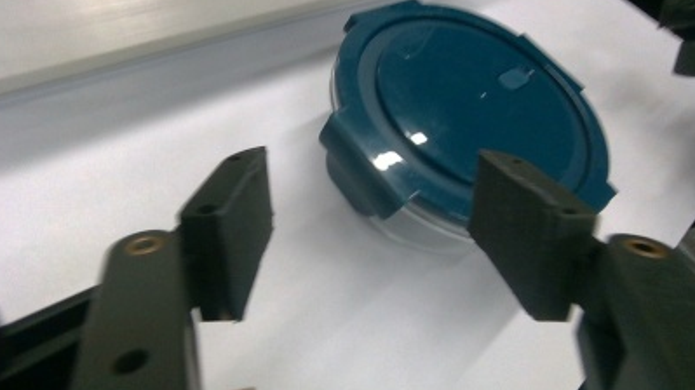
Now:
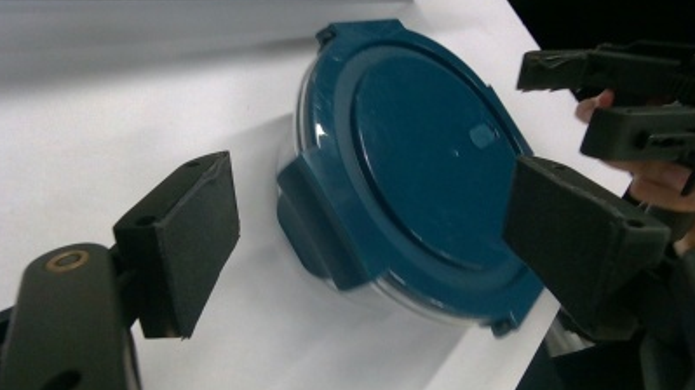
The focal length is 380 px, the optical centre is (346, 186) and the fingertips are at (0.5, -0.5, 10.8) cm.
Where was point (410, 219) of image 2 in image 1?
[438, 153]
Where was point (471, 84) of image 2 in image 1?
[499, 36]
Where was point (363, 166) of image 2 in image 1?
[387, 116]
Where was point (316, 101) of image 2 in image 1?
[341, 75]
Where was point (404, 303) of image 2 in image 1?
[443, 226]
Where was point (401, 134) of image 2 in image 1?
[424, 88]
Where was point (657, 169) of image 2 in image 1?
out of view
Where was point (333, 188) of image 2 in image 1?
[360, 134]
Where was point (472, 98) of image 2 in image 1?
[502, 48]
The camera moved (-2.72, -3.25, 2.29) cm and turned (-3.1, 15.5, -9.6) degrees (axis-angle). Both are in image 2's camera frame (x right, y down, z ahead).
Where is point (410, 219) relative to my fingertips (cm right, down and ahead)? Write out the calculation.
In image 1: (438, 153)
Lens distortion: small
With the camera's turn undone = (438, 153) rotated by (3.1, -15.5, 9.6) degrees = (340, 140)
Shift in y = 140 - 219 = -79 px
Pixels from centre = 140 - 186 = -46 px
Depth = (focal length · move down - pixels from centre · move ahead) / shift = (380 · (-3.25) - (-46) · 2.29) / (-79) = (-1235 - (-105.34)) / (-79) = -1129.66 / (-79) = 14.3 cm
Right of the camera = (x - centre x) · depth / focal length = (410 - 346) · 14.3 / 380 = 2.4 cm
Down from the camera = (y - centre y) · depth / focal length = (219 - 186) · 14.3 / 380 = 1.2 cm
Offset = (right, down, depth) - fingertips = (2.4, 1.2, 14.3) - (0.5, -0.5, 10.8) = (1.9, 1.7, 3.5) cm
Between the fingers? no
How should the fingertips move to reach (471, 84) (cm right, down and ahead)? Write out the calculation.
In image 1: (499, 36)
Lens distortion: small
With the camera's turn undone = (499, 36) rotated by (3.1, -15.5, 9.6) degrees = (414, 42)
Shift in x = 414 - 471 = -57 px
Pixels from centre = 414 - 346 = 68 px
Depth = (focal length · move right - pixels from centre · move ahead) / shift = (380 · (-2.72) - 68 · 2.29) / (-57) = (-1033.6 - 155.72) / (-57) = -1189.32 / (-57) = 20.9 cm
Right of the camera = (x - centre x) · depth / focal length = (471 - 346) · 20.9 / 380 = 6.9 cm
Down from the camera = (y - centre y) · depth / focal length = (84 - 186) · 20.9 / 380 = -5.6 cm
Offset = (right, down, depth) - fingertips = (6.9, -5.6, 20.9) - (0.5, -0.5, 10.8) = (6.4, -5.1, 10.1) cm
Between the fingers? no
